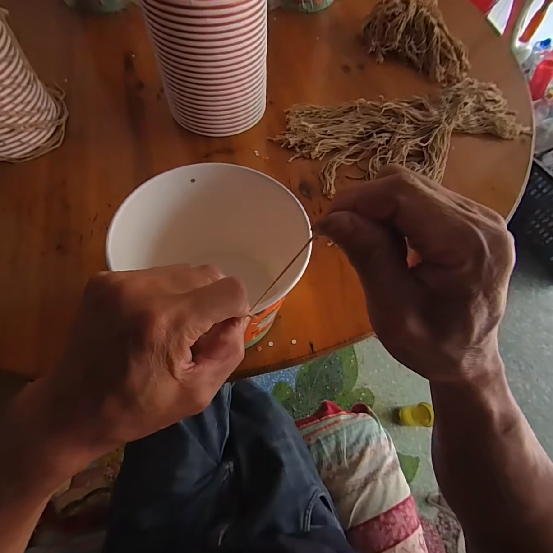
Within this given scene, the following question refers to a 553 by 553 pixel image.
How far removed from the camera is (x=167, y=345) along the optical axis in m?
0.15

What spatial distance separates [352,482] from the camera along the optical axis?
0.52 m

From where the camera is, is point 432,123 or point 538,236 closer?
point 432,123

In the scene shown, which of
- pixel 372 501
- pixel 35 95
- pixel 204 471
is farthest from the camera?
pixel 372 501

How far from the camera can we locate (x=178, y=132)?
0.50 meters

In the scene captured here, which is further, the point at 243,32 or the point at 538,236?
the point at 538,236

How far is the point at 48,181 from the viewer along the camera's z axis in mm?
446

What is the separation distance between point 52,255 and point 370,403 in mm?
1004

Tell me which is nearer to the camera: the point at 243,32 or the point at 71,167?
the point at 243,32

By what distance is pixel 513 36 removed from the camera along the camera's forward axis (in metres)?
1.11

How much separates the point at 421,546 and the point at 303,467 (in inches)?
9.82

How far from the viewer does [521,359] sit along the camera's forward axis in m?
1.12

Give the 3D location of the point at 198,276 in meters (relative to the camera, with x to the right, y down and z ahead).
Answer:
(-0.047, 0.000, 0.186)

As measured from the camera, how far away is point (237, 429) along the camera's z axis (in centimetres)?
45.3

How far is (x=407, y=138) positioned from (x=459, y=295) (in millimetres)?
452

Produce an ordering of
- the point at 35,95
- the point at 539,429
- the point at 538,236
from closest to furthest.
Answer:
1. the point at 35,95
2. the point at 539,429
3. the point at 538,236

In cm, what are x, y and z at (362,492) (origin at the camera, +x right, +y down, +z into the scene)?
(14.4, 36.1, 51.1)

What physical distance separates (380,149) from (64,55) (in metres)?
0.61

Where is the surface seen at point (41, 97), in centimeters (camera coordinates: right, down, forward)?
(-35.9, -27.4, 46.7)

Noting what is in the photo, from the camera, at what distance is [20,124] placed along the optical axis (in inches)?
17.24

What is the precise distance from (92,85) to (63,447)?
0.62 meters

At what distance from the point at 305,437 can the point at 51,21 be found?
97.3 centimetres

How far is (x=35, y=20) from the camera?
2.025 ft
